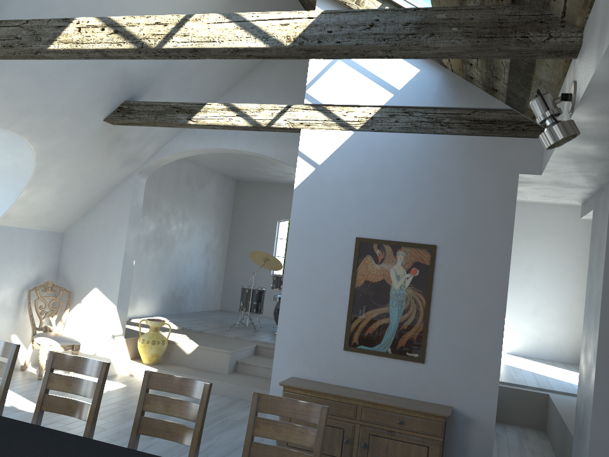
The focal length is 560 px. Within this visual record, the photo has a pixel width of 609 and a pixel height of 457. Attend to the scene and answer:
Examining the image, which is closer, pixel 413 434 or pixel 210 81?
pixel 413 434

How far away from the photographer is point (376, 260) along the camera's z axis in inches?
202

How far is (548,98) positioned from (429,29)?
30.1 inches

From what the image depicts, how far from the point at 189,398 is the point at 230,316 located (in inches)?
186

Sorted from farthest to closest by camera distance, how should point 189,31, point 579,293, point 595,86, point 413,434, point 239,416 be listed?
1. point 579,293
2. point 239,416
3. point 413,434
4. point 189,31
5. point 595,86

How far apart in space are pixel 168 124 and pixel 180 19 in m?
2.41

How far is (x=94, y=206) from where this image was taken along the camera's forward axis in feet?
25.2

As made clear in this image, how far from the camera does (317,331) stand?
5.24 meters

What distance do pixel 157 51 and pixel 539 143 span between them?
10.5 feet

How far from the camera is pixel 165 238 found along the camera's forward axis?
10244 mm

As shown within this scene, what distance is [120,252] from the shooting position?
7.49m

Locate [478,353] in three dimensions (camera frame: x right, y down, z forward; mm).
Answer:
(1492, 1073, 4788)

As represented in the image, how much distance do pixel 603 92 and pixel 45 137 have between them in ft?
17.4

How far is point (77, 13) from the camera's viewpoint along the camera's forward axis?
483cm

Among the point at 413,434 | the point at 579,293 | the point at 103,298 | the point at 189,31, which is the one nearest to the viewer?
the point at 189,31

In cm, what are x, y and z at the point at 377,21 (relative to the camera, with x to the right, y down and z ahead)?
(43, -121, 328)

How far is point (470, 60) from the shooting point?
4.48 m

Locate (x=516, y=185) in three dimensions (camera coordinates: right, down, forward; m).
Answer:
(1.83, -0.37, 4.82)

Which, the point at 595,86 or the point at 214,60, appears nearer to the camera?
the point at 595,86

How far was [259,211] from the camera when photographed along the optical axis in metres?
12.5

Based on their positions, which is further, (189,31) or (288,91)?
(288,91)

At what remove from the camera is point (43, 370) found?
23.9 feet

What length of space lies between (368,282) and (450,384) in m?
1.13
